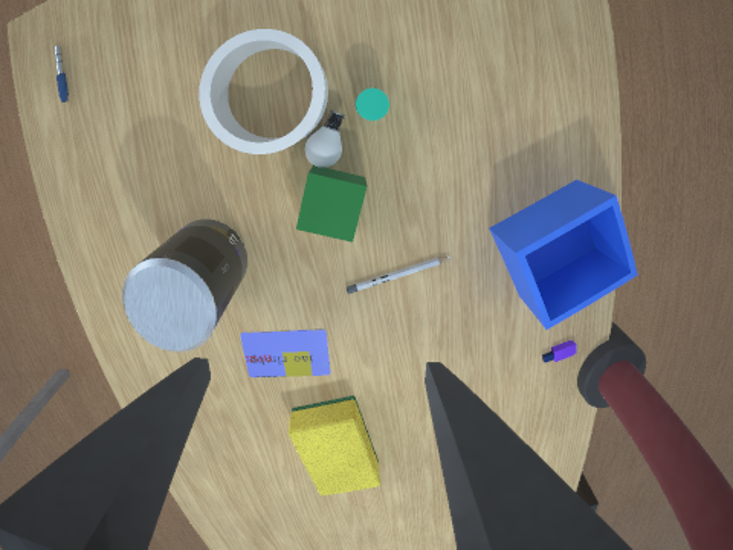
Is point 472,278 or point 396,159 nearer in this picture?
point 396,159

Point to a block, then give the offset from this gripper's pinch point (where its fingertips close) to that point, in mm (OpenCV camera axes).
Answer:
(332, 203), offset (-9, -84, 184)

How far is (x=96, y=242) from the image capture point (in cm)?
36.4

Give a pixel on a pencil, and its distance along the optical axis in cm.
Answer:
(396, 274), 38.2 cm

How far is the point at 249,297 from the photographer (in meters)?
0.392

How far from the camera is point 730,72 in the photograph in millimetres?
1072

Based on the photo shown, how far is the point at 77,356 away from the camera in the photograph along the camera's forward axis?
1.419 m

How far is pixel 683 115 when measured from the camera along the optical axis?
114.5 cm

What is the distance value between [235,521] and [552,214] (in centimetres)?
56.6

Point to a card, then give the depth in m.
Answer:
[286,353], 0.416 m

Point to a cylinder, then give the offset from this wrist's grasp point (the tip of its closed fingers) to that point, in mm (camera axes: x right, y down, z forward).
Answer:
[371,104], offset (20, -154, 160)

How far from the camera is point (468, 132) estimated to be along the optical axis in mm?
342

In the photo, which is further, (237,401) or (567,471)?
(567,471)

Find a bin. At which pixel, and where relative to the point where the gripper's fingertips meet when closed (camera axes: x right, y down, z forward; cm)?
(571, 255), offset (21.7, -4.9, 25.2)

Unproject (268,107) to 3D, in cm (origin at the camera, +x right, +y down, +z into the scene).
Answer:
(-8.1, -13.8, 32.8)

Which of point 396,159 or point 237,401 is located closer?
point 396,159

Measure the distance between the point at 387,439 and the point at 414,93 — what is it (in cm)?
36.5

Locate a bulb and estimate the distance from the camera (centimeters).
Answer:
(326, 142), 31.5 centimeters

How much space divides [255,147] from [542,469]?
0.280 metres

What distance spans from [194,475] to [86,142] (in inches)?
16.59

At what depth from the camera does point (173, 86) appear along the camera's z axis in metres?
0.315

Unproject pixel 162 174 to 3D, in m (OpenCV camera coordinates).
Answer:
(-0.182, -0.089, 0.344)

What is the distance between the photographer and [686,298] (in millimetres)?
1422
